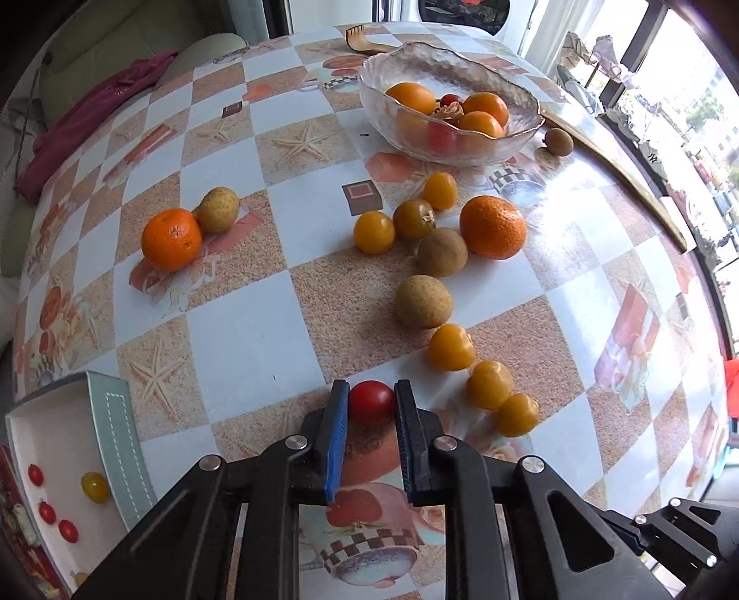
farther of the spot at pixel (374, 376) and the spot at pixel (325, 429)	The spot at pixel (374, 376)
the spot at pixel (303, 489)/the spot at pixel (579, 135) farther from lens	The spot at pixel (579, 135)
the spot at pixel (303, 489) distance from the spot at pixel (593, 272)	21 cm
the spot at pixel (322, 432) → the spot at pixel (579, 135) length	33 cm
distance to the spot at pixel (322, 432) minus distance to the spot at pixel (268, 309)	-5 cm
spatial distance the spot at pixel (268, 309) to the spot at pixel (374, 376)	6 cm
